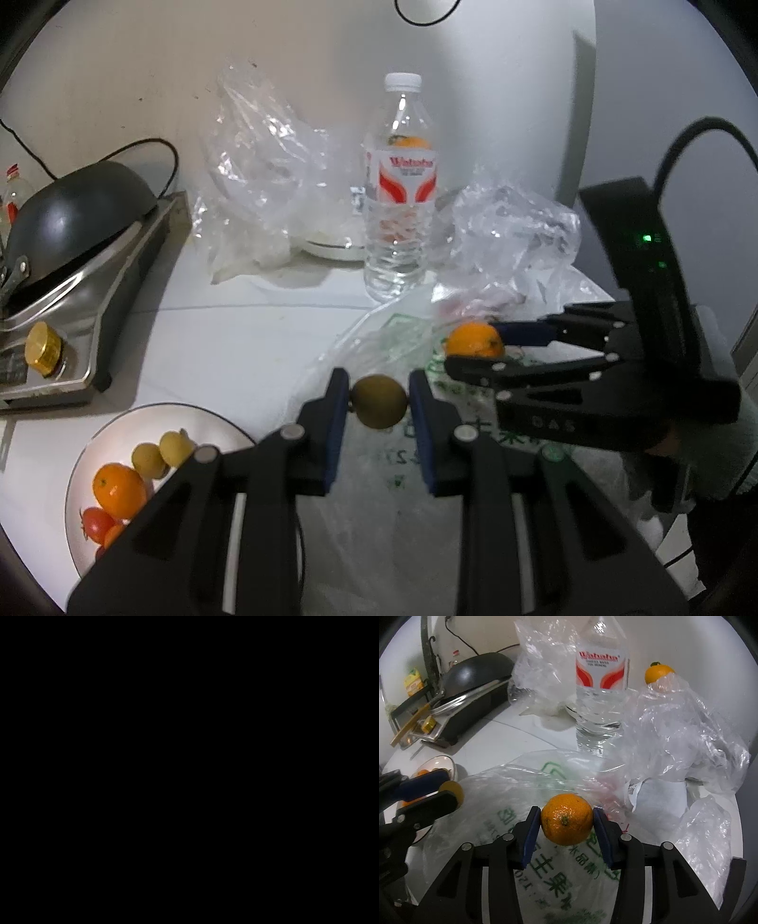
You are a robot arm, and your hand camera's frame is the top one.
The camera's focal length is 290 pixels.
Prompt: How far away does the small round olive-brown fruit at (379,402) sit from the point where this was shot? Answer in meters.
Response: 0.113 meters

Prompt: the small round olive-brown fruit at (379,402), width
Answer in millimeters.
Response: 25 millimeters

